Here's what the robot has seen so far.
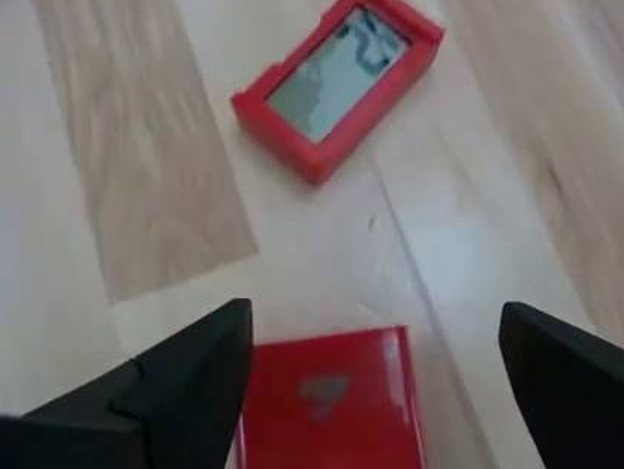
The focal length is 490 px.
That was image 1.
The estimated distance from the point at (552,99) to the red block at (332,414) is 12.6 cm.
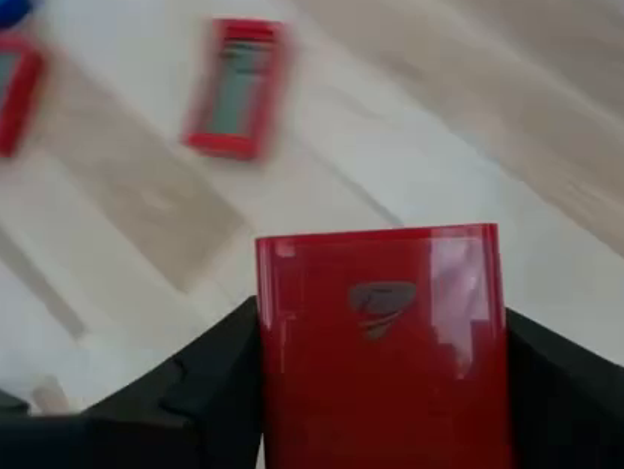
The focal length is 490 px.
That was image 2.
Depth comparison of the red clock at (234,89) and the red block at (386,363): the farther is the red clock.
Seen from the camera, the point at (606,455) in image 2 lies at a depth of 6.0 cm.
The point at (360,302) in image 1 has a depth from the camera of 14.5 cm.
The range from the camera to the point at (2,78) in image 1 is 16.4 cm.
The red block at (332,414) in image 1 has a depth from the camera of 12.5 cm.
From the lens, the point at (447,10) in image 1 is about 17.0 cm away.
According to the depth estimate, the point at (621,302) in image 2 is 18.1 cm from the camera.
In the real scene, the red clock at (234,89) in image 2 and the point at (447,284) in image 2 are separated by 17.2 cm, point to point.
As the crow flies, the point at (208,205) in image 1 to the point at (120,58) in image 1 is 6.1 cm.
